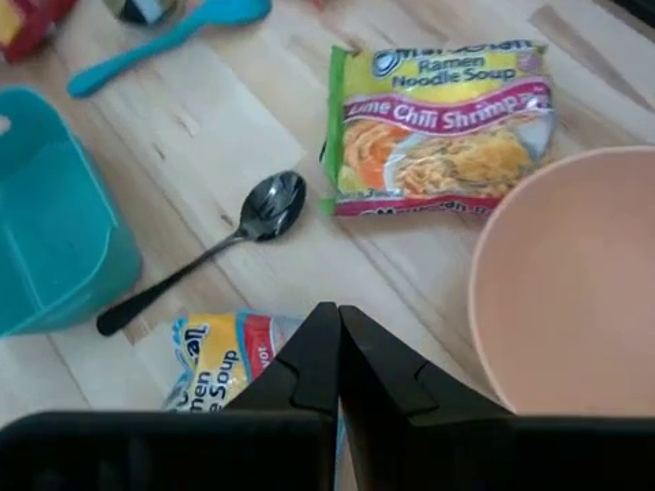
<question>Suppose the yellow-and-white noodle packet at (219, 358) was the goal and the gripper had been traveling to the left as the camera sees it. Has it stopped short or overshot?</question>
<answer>Stopped short</answer>
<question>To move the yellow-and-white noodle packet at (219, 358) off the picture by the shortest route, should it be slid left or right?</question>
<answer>Left</answer>
